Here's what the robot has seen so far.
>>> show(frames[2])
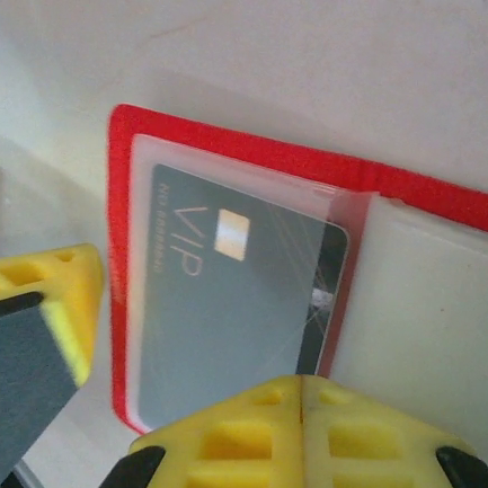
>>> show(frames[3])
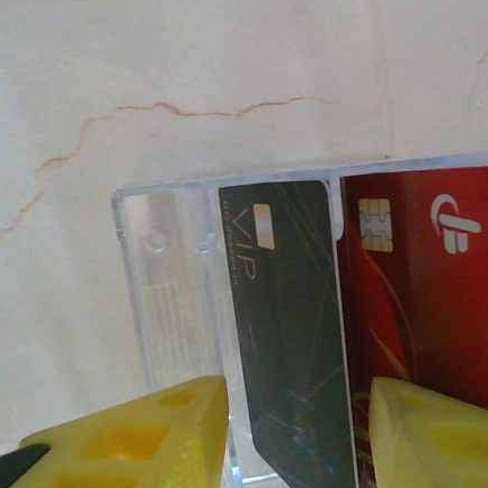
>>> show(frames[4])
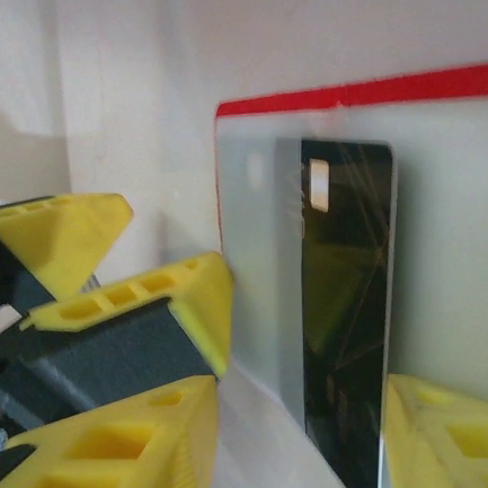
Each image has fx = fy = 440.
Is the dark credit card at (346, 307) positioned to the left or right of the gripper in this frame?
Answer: right
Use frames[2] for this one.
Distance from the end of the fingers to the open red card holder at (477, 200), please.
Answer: 53 mm
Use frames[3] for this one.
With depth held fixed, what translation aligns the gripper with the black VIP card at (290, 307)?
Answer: 2 mm left, 11 mm up
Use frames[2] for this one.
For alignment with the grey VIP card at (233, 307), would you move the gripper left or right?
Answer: left
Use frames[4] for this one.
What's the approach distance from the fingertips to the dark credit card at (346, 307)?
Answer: 26 mm
